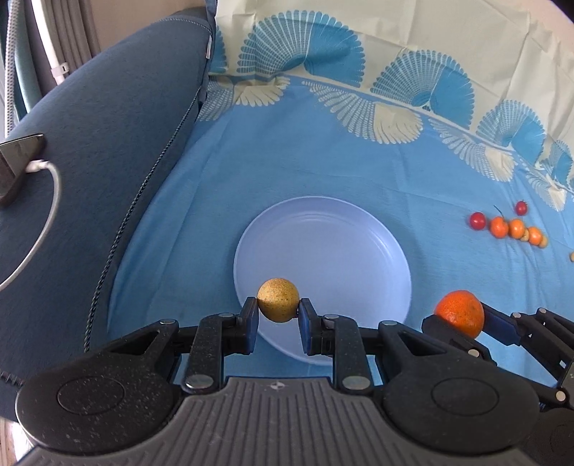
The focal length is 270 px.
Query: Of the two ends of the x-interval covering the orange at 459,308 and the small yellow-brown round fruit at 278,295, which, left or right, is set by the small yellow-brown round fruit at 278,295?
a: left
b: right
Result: a
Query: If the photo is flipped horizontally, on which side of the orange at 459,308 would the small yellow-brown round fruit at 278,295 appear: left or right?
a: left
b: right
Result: b
